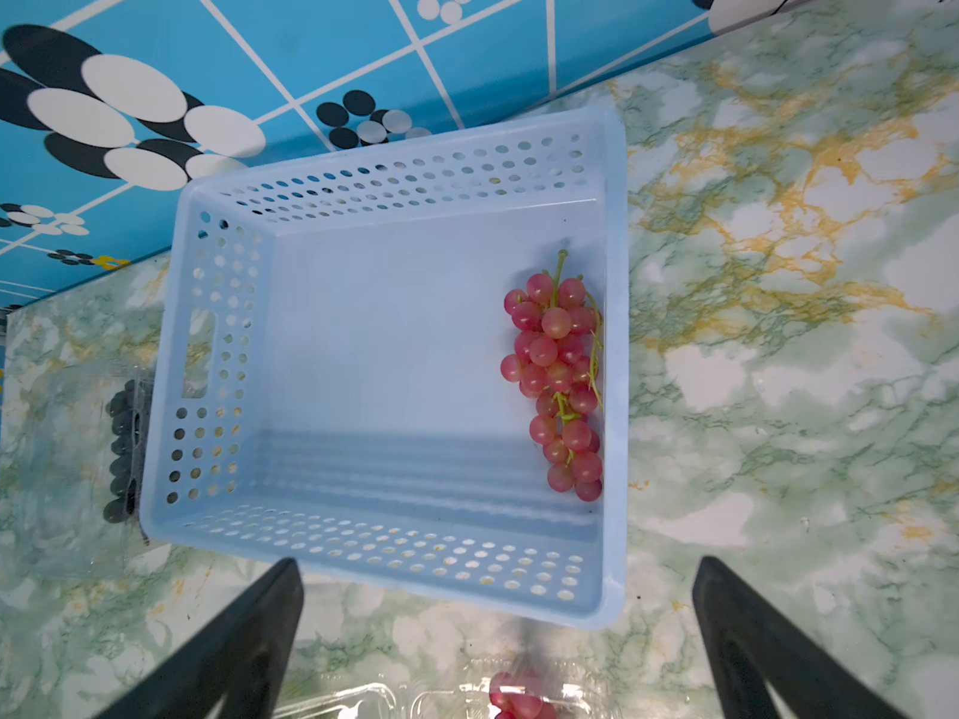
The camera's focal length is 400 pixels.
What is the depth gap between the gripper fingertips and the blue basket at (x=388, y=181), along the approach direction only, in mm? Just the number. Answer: 254
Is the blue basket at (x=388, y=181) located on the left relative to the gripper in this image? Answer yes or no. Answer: Yes.
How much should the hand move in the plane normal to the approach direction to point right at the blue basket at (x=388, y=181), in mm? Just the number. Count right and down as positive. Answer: -75, -61
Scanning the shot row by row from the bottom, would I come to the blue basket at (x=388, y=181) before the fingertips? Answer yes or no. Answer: No.
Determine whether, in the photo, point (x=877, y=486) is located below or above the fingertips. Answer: Above.
